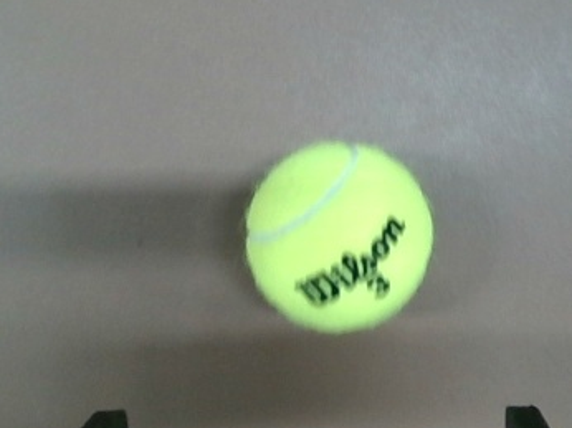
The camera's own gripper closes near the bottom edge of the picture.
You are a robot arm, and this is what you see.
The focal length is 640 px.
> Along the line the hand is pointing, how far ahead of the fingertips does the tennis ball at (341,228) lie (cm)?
About 5.5 centimeters.
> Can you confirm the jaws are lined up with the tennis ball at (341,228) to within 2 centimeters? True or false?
False
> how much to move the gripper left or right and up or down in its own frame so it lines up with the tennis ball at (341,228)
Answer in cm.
Right by 0.5 centimeters / up by 4.1 centimeters.
